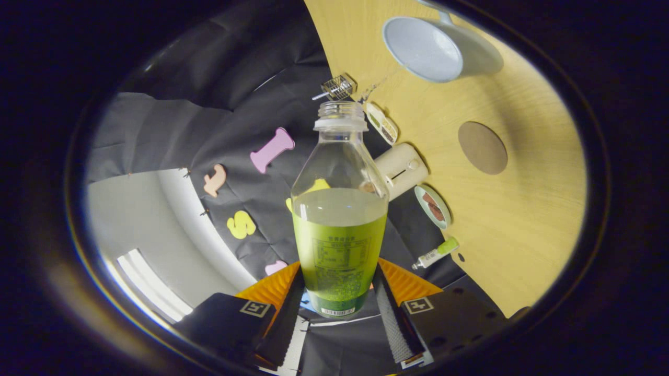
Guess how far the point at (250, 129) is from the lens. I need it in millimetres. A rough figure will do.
792 mm
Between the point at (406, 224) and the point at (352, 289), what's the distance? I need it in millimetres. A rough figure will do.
710 mm
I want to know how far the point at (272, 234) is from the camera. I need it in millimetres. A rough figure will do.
893 mm
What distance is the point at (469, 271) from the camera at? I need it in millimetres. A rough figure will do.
577 mm
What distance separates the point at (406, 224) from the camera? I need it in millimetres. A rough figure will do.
730 mm
